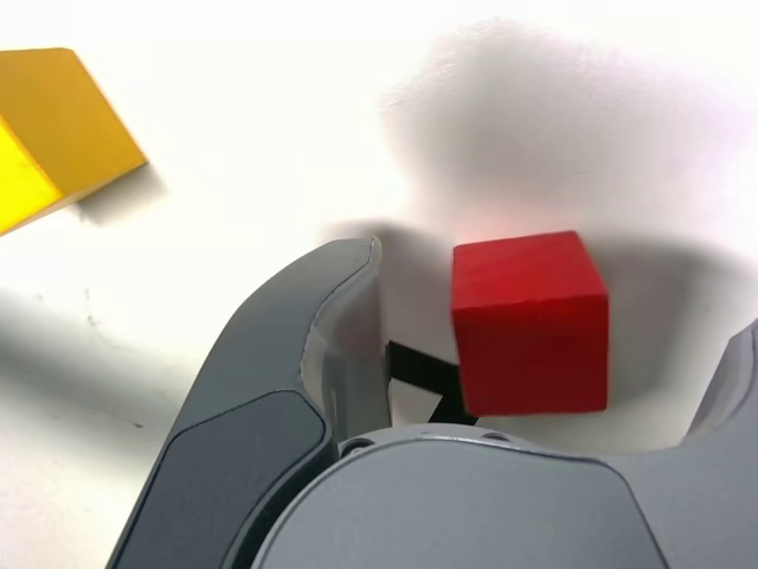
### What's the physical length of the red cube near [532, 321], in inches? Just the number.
2.1

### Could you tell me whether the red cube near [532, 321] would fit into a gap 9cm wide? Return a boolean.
True

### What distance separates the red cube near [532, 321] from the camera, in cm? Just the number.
11.4

